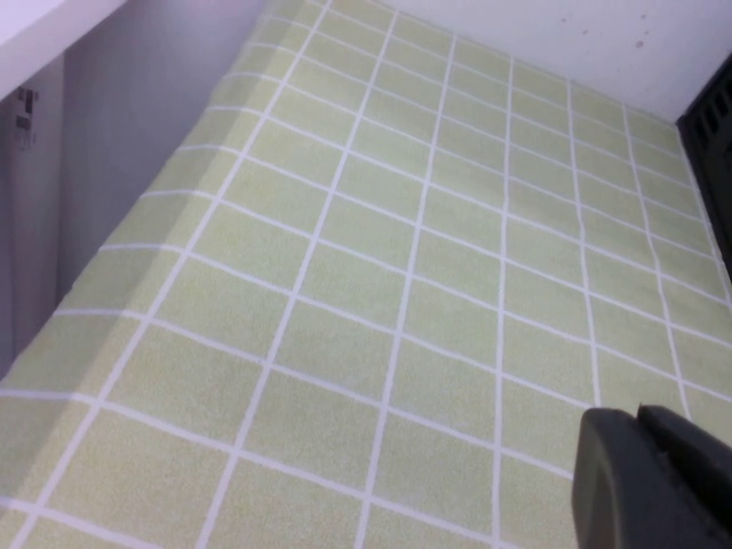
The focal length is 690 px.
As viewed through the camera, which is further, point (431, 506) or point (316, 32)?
point (316, 32)

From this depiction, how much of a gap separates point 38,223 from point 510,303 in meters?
0.484

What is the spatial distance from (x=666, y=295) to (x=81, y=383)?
0.998ft

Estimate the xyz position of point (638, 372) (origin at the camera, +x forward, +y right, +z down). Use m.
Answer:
(0.334, 0.129, 0.044)

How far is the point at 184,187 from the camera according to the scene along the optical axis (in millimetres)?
320

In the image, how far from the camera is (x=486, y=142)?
0.442 meters

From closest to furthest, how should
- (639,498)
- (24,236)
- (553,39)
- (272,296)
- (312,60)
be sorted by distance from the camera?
(639,498) → (272,296) → (312,60) → (553,39) → (24,236)

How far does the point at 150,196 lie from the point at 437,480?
179 millimetres

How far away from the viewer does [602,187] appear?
1.481 ft

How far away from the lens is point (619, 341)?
345mm

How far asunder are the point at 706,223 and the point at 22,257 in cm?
58.5

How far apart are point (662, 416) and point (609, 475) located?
19 millimetres

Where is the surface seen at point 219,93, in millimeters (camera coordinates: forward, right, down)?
(392, -84, -105)

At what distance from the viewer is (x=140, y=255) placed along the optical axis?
28.3cm

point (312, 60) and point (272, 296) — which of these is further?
point (312, 60)

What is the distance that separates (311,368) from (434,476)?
0.061 metres

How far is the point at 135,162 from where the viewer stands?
0.660m

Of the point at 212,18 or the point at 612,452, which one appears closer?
the point at 612,452

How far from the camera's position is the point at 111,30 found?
575 mm

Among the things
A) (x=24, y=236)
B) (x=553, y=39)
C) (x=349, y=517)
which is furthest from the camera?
(x=24, y=236)

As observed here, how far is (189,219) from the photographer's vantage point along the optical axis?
0.304m

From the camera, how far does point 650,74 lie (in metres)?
0.548

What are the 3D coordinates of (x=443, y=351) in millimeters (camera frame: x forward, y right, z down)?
(299, 32, 31)
